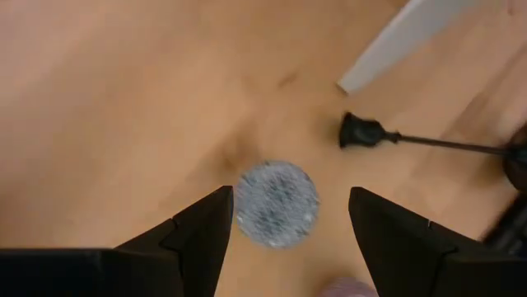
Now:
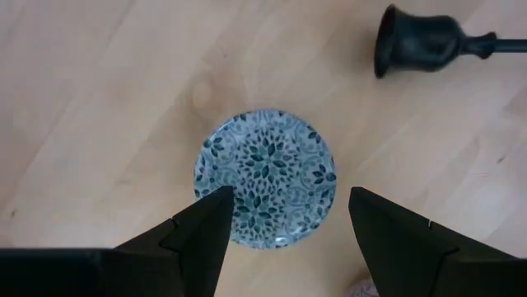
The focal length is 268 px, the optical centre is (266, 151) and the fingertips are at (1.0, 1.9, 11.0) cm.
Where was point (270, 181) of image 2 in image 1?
[281, 203]
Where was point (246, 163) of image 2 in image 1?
[267, 191]
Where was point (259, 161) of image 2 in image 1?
[275, 190]
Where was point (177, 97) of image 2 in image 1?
[213, 147]
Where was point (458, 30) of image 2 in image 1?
[381, 128]
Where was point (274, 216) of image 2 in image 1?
[282, 225]
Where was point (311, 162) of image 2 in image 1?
[305, 192]
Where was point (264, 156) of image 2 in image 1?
[278, 187]
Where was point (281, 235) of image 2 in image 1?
[284, 238]
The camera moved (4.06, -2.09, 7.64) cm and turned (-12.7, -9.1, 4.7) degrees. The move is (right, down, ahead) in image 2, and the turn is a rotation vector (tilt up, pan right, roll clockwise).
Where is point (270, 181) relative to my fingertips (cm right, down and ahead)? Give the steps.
In image 1: (281, 203)
Lens distortion: small
Corrected for the turn = (281, 203) rotated by (12.7, 9.1, -4.7) degrees = (326, 140)
Shift in x = 326 - 270 = 56 px
Pixels from centre = 326 - 266 = 60 px
Depth = (focal length · move right - pixels from centre · move ahead) / shift = (268 · 4.06 - 60 · 7.64) / 56 = (1088.08 - 458.4) / 56 = 629.68 / 56 = 11.2 cm
Right of the camera = (x - centre x) · depth / focal length = (270 - 266) · 11.2 / 268 = 0.2 cm
Down from the camera = (y - centre y) · depth / focal length = (181 - 151) · 11.2 / 268 = 1.3 cm
From the fingertips = (right, down, depth) - fingertips = (0.2, 1.3, 11.2) - (1.0, 1.9, 11.0) = (-0.8, -0.6, 0.2) cm
Would the fingertips close on that exact spot? maybe
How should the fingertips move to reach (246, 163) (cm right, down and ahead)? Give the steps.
In image 1: (267, 191)
Lens distortion: small
Corrected for the turn = (267, 191) rotated by (12.7, 9.1, -4.7) degrees = (311, 129)
Shift in x = 311 - 246 = 65 px
Pixels from centre = 311 - 266 = 45 px
Depth = (focal length · move right - pixels from centre · move ahead) / shift = (268 · 4.06 - 45 · 7.64) / 65 = (1088.08 - 343.8) / 65 = 744.28 / 65 = 11.5 cm
Right of the camera = (x - centre x) · depth / focal length = (246 - 266) · 11.5 / 268 = -0.9 cm
Down from the camera = (y - centre y) · depth / focal length = (163 - 151) · 11.5 / 268 = 0.5 cm
From the fingertips = (right, down, depth) - fingertips = (-0.9, 0.5, 11.5) - (1.0, 1.9, 11.0) = (-1.9, -1.4, 0.5) cm
Would the fingertips close on that exact spot? maybe
